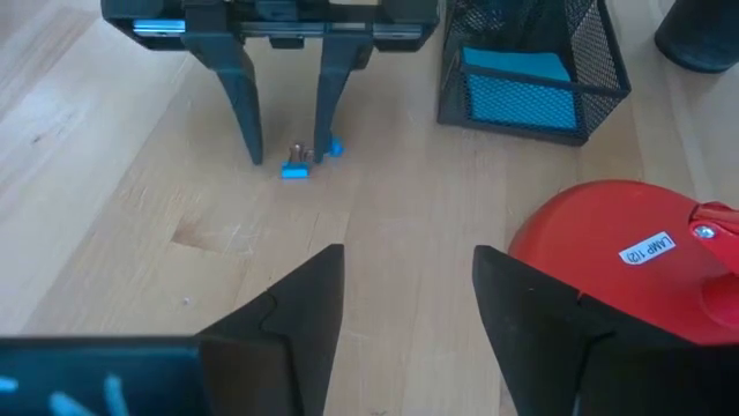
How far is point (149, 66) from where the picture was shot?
0.277 m

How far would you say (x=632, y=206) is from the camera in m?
0.213

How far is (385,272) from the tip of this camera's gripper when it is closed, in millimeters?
104

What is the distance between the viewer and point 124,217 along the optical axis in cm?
21.7

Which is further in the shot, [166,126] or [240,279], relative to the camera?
[166,126]

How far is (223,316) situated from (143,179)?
102 mm

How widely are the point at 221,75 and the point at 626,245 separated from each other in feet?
0.779

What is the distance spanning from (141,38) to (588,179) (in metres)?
0.289

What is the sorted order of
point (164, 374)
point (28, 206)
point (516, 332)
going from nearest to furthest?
point (164, 374) < point (516, 332) < point (28, 206)

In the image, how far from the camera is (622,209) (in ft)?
0.692

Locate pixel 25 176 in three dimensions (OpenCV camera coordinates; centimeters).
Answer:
(-20.5, -1.9, 22.6)

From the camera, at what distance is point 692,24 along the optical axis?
297 millimetres

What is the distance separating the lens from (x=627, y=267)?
19.3cm

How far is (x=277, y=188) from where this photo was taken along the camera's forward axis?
23.3cm

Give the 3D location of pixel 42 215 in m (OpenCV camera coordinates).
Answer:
(-0.185, 0.005, 0.214)

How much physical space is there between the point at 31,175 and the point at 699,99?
1.569 feet

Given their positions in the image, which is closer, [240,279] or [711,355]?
[711,355]

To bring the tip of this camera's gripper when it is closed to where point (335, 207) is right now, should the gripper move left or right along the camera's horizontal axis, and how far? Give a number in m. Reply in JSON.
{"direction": "left", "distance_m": 0.029}

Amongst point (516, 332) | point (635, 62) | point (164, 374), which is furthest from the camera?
point (635, 62)

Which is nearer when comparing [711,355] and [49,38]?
[711,355]

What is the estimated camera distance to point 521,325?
0.259 feet

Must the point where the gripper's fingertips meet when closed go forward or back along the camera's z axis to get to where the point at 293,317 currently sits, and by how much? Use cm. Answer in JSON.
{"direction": "back", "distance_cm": 3.9}

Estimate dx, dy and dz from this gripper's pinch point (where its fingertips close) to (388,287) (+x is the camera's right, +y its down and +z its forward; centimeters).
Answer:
(0.2, 2.5, 9.8)

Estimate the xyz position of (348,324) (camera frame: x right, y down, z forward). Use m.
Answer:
(-0.009, 0.060, 0.196)

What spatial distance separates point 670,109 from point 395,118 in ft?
0.716

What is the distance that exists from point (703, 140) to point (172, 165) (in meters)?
0.375

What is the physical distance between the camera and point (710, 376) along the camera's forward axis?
0.040m
